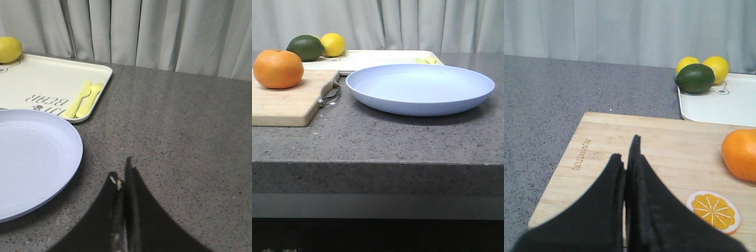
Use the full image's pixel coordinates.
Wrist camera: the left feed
lateral delta fingertips to the plate at (5, 163)
Use millimetres. No need to be exact. Don't use digits.

Left by one hundred seventy-three millimetres.

Ignoring left-right and up-down, how far ahead of the fingers along the tool axis is the plate at (5, 163)? Use millimetres. No need to be exact. Don't use digits.

Two hundred forty-one millimetres.

